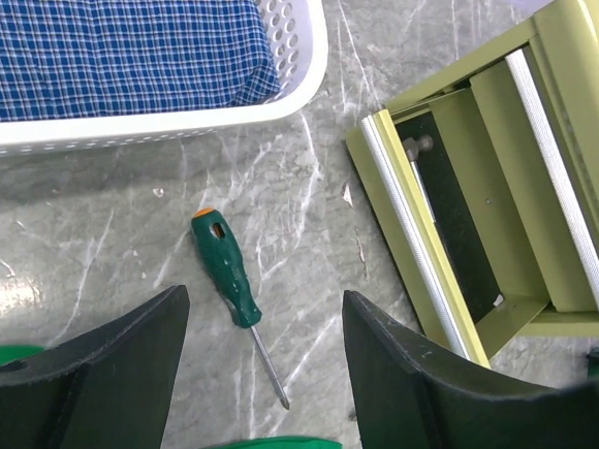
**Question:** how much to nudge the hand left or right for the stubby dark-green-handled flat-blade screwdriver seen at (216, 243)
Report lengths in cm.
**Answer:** 3.9 to the left

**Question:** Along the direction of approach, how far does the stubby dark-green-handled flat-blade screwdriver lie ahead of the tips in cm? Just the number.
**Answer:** 9.6

